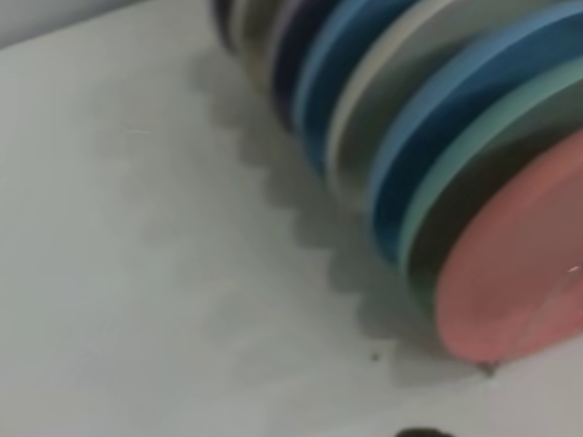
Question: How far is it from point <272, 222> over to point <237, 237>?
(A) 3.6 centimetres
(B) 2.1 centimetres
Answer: (B) 2.1 centimetres

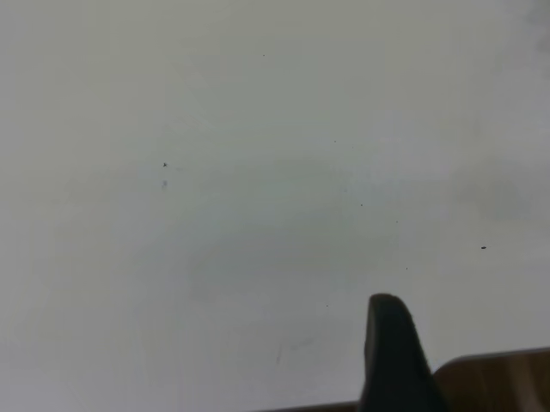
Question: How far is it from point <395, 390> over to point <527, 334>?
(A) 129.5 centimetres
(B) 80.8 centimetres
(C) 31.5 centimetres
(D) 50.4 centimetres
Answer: (C) 31.5 centimetres

